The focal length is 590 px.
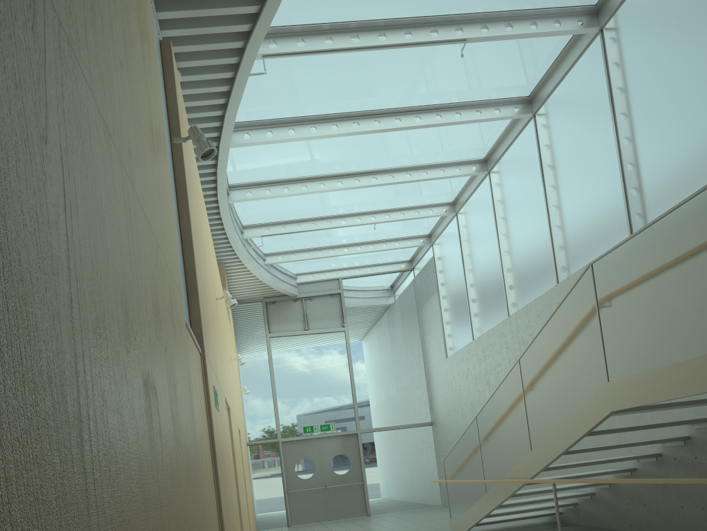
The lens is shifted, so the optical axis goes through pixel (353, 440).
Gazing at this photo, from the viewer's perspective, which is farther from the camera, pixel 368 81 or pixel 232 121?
pixel 368 81

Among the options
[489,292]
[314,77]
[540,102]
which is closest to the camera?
[314,77]

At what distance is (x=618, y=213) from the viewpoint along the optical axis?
6905mm

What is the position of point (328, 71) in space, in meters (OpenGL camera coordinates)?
(-0.29, 4.42, -7.02)

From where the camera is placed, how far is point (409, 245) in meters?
13.5

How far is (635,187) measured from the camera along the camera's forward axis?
657 centimetres

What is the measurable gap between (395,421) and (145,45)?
12.8 meters

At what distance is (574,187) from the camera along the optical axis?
7743 millimetres

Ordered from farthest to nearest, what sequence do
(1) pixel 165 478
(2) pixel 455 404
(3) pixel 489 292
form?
(2) pixel 455 404 > (3) pixel 489 292 > (1) pixel 165 478

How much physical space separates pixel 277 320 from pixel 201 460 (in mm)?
12088

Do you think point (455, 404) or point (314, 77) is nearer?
point (314, 77)

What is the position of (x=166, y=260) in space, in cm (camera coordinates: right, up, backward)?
(-71, 69, -224)

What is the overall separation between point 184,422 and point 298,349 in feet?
41.5

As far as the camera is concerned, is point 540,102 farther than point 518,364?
Yes

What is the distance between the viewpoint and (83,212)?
1.07 m

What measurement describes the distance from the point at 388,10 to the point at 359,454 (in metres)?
9.86

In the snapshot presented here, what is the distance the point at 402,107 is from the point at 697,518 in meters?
6.45

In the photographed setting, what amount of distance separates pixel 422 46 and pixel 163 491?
6.84 meters

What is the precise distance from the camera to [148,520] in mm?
1337

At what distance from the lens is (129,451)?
122 cm

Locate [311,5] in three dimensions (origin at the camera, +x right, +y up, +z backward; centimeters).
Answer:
(-43, 440, -592)

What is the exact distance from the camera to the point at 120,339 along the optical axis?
4.13 ft

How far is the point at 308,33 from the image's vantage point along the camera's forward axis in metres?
6.28
